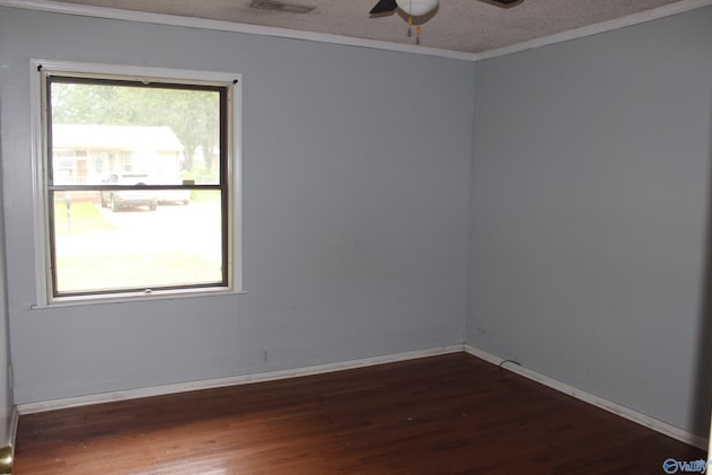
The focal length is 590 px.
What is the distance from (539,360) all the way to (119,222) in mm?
3223

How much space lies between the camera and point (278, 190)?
434 cm

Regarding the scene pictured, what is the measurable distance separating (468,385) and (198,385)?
1978 mm

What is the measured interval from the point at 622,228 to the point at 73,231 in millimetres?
3583

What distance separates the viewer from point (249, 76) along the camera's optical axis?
4157mm

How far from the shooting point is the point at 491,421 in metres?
3.76

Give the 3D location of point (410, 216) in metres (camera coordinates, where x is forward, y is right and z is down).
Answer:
(4.87, 0.45, -0.18)

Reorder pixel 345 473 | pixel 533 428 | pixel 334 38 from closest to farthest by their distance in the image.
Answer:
pixel 345 473
pixel 533 428
pixel 334 38

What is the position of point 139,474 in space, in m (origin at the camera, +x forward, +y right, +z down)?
(3.05, -1.12, 1.23)

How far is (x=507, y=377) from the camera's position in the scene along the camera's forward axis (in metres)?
4.57

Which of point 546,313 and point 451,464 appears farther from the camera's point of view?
point 546,313

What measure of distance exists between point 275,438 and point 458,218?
2.52 m

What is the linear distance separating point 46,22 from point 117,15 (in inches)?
16.2

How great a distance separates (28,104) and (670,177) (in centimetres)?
390

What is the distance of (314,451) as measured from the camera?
3.33 metres

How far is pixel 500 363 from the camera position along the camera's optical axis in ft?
15.8

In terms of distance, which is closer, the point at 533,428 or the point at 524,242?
the point at 533,428

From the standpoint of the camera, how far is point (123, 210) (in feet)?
13.1

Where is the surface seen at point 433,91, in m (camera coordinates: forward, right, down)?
(4.87, 0.64, -1.20)

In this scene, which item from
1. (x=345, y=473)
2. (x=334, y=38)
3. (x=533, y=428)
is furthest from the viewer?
(x=334, y=38)

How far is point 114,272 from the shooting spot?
4002mm

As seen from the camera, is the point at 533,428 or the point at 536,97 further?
the point at 536,97

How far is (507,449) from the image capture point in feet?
11.1
